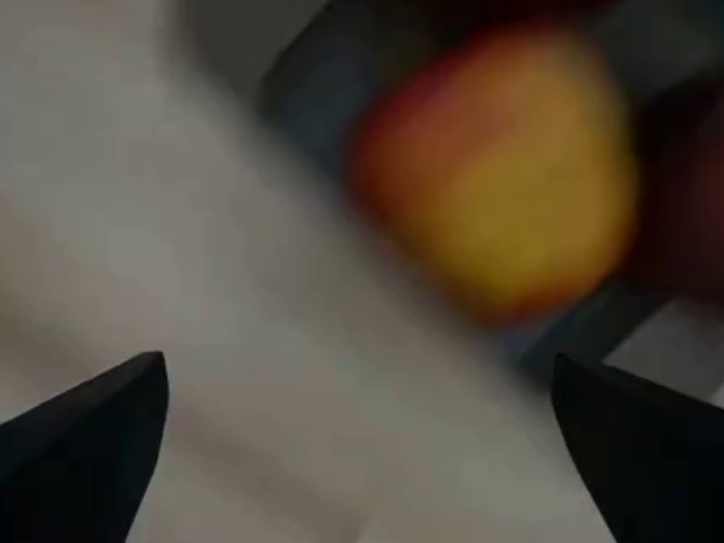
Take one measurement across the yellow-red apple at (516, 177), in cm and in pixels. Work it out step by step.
True size: about 8.1 cm
Edges: (427, 66), (600, 282)
Apparent size = sqrt((600 - 427)^2 + (282 - 66)^2) = 277 px
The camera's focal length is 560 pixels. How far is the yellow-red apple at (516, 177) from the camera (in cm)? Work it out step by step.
Distance from the camera = focal length * true size / apparent size = 560 * 8.1 / 277 = 16.4 cm
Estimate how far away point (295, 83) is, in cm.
22.4
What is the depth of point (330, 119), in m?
0.22
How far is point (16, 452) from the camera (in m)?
0.07
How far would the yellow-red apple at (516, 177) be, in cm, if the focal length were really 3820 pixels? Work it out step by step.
Distance from the camera = focal length * true size / apparent size = 3820 * 8.1 / 277 = 111.7 cm
